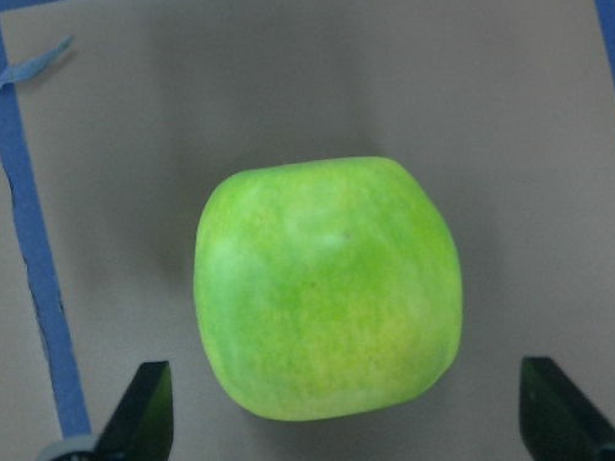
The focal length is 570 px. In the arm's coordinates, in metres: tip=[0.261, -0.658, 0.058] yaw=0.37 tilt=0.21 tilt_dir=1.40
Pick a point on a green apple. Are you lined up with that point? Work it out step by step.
Green apple: at (329, 287)
Spot straight below the gripper: (340, 370)
Gap right in the image: about -0.003 m
Gap up in the image: about 0.024 m
Image right, in the arm's axes = (cos(yaw), sin(yaw)) = (cos(0.37), sin(0.37)) = (0.932, 0.362)
Image up, in the arm's axes = (-sin(yaw), cos(yaw)) = (-0.362, 0.932)
Move = gap right * image right + gap up * image up = -0.003 * (0.932, 0.362) + 0.024 * (-0.362, 0.932) = (-0.011, 0.021) m
Target = tip + move = (0.261, -0.658) + (-0.011, 0.021) = (0.250, -0.637) m
Distance to move = sqrt((-0.011)^2 + 0.021^2) = 0.024 m
Lined up (within 0.02 m)? 0.024 >= 0.02, so no
